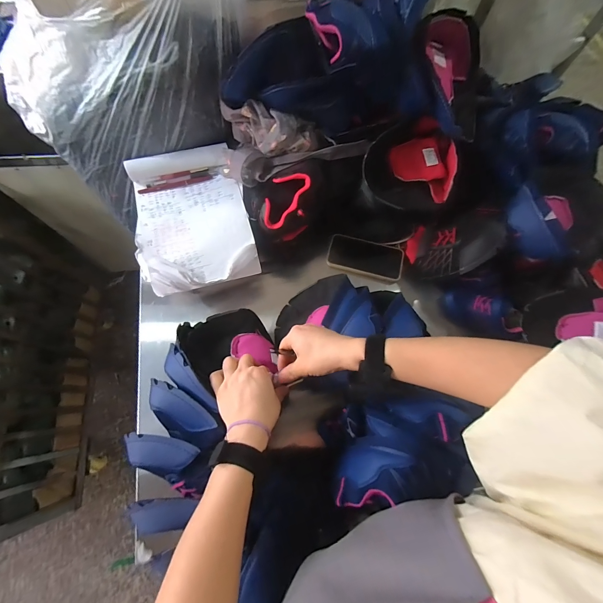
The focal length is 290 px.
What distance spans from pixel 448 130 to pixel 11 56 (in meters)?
0.73

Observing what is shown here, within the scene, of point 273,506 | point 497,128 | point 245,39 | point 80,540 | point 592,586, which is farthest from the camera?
point 80,540

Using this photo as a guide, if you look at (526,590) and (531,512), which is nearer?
(526,590)

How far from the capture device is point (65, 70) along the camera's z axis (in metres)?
0.46

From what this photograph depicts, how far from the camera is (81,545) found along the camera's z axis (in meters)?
1.08

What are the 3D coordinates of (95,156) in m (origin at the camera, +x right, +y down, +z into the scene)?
(-0.384, -0.271, 0.539)

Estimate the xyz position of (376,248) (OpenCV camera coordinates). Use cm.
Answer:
(16.3, -11.7, 63.1)

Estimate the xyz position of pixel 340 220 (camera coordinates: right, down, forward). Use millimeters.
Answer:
(89, -184, 659)

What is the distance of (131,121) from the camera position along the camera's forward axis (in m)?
0.49

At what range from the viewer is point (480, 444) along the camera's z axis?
0.863 ft

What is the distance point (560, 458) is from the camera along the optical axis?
0.665ft

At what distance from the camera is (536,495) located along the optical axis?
0.730 feet

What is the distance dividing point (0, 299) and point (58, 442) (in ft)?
1.56

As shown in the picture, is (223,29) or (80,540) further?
(80,540)

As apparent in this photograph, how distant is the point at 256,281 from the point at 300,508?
1.486ft

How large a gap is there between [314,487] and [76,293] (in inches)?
42.66

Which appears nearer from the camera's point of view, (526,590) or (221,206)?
(526,590)

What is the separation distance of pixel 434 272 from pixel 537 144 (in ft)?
0.93

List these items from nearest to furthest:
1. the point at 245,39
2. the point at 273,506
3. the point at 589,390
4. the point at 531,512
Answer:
the point at 589,390 → the point at 531,512 → the point at 273,506 → the point at 245,39

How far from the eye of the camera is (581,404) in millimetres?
201

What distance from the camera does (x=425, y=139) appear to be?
0.59 metres

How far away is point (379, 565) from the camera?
22.1cm

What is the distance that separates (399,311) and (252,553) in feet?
1.20
